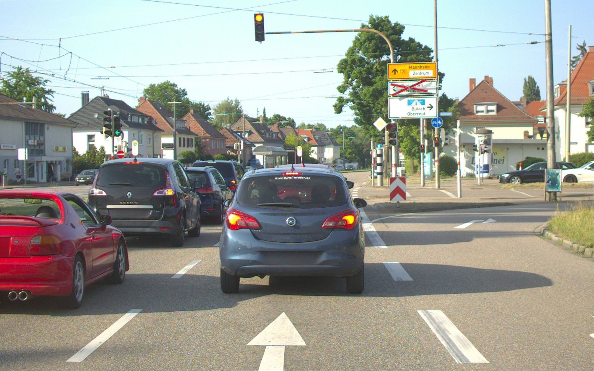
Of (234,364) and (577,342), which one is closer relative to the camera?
(234,364)

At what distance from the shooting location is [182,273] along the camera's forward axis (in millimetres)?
14705

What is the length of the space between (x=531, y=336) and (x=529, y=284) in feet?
13.6

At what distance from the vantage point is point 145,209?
18.8 metres

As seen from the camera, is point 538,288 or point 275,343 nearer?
point 275,343

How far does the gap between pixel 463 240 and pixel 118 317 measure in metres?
11.8

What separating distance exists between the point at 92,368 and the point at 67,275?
272cm

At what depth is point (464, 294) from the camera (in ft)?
41.1

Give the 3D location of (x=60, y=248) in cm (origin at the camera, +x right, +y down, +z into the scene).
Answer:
(-232, 66, 1050)

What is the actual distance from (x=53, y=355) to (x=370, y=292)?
15.8 ft

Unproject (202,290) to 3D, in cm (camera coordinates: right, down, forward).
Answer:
(-113, 131, 1287)

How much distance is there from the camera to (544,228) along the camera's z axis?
25.6m

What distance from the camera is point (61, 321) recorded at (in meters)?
10.2

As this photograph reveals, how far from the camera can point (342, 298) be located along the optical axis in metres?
12.1

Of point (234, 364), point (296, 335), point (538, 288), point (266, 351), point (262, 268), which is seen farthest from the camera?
point (538, 288)

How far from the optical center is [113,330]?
31.7 ft

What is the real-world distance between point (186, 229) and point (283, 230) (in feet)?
24.3

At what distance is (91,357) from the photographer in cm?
827

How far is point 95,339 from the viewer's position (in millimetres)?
9187

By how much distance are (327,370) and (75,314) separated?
3646 millimetres

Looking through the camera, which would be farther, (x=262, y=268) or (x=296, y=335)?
(x=262, y=268)

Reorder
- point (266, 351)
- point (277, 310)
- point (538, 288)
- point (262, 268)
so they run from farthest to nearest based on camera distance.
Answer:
point (538, 288) → point (262, 268) → point (277, 310) → point (266, 351)

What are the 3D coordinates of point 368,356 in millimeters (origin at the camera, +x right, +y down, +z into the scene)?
(590, 1390, 8471)
